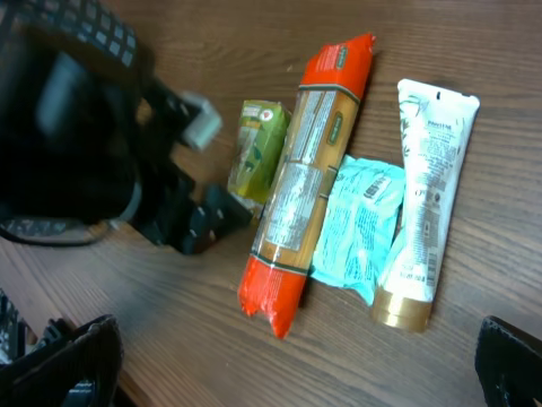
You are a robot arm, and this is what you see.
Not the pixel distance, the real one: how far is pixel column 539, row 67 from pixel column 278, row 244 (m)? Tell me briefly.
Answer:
The distance is about 0.279 m.
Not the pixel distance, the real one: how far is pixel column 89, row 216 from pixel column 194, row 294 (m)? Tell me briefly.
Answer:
The distance is about 0.226 m.
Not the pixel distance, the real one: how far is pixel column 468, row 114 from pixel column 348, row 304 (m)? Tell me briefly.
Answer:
The distance is about 0.207 m.
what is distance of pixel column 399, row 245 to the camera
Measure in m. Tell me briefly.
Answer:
About 0.288 m.
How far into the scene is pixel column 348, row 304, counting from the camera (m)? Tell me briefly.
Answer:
Looks like 0.351 m.
